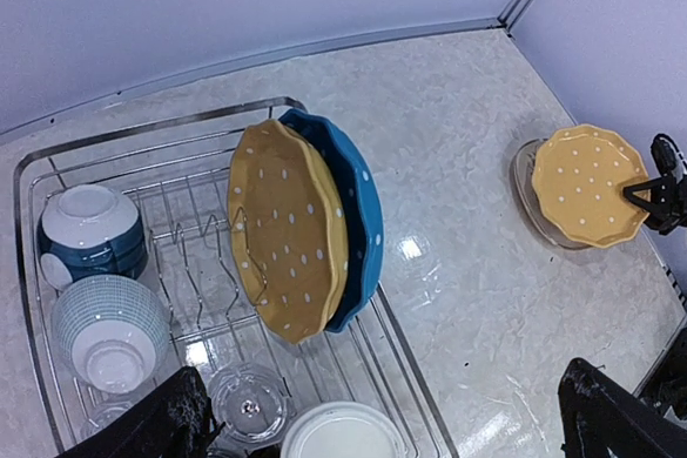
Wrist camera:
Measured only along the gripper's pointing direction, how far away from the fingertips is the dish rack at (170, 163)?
35.9 cm.
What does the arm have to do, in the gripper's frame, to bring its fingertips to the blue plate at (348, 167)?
2.1 cm to the left, then 3.2 cm down, then 20.9 cm forward.
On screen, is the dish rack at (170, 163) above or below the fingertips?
Above.
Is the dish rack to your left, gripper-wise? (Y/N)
Y.
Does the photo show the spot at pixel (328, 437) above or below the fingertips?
Below.
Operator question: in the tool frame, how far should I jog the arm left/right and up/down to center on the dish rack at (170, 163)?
24.6 cm to the left, then 9.0 cm down.
